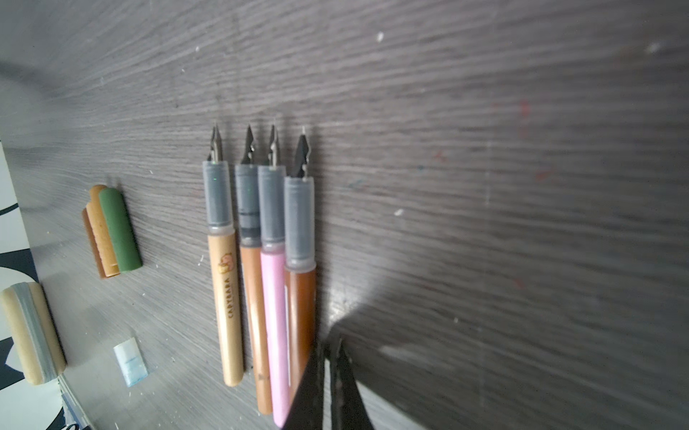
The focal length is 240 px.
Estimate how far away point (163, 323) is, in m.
0.181
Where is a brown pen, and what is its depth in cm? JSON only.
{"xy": [300, 232], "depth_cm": 8.3}
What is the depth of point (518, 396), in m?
0.065
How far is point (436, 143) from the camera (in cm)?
6.4
